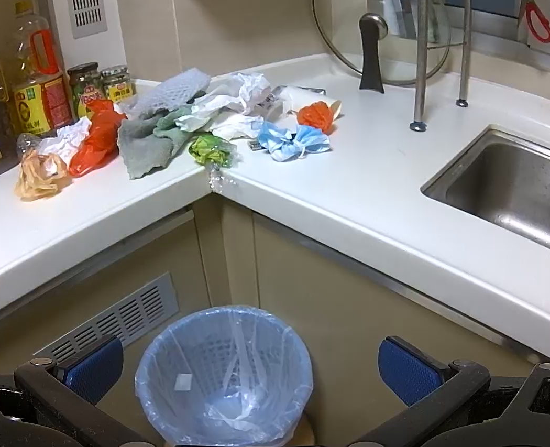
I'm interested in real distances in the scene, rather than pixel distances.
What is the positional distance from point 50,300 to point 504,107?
0.883 meters

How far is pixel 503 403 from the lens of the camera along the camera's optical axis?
0.072 meters

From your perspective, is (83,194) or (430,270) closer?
(430,270)

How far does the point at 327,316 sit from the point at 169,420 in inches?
10.47

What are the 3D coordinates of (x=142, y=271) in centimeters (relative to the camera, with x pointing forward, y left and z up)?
(51.0, 18.0, -6.5)

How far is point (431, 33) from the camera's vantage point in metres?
0.788

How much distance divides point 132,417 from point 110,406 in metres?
0.057

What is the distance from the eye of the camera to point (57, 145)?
0.519 meters

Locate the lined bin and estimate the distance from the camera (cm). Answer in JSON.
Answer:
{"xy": [224, 372], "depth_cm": 66.1}

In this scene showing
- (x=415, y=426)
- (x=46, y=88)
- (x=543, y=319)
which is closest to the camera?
(x=415, y=426)

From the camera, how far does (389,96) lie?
2.589 ft

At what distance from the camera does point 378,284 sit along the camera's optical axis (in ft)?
1.354

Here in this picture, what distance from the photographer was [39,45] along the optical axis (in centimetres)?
59.2

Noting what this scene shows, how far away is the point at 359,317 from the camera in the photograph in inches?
18.16

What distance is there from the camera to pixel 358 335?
18.69 inches

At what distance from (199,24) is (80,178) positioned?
14.23 inches

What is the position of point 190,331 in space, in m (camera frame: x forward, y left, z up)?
(0.598, 0.134, -0.172)

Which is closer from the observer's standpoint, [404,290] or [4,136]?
[404,290]
